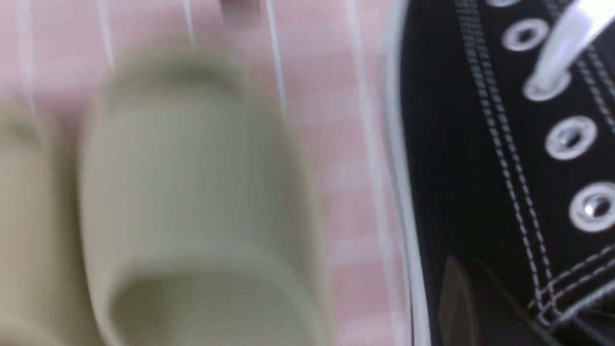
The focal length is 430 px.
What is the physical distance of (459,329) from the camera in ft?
0.331

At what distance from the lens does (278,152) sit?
0.724ft

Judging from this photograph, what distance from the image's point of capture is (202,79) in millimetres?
232

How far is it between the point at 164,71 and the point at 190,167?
0.243ft

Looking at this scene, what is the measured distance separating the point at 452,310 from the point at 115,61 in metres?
0.247

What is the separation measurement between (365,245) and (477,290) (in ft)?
0.526

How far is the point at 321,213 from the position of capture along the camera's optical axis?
0.256m

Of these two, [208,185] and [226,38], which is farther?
[226,38]

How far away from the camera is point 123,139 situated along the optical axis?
202 millimetres

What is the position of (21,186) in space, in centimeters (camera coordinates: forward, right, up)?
(20.0, -13.2, -0.4)

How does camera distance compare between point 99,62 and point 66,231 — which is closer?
point 66,231

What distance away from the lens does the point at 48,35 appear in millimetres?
270

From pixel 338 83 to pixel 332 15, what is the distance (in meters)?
0.045

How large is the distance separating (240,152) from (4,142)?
12.1cm

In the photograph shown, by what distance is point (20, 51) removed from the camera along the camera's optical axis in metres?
0.268

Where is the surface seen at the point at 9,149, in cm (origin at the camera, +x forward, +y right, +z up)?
(21.3, -14.7, 1.4)

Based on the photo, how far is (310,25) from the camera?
0.274m

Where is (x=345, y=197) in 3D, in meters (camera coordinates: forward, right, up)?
(0.259, 0.021, -0.011)

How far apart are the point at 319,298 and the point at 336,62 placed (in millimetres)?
146

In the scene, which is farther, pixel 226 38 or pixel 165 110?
pixel 226 38

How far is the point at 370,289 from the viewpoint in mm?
251
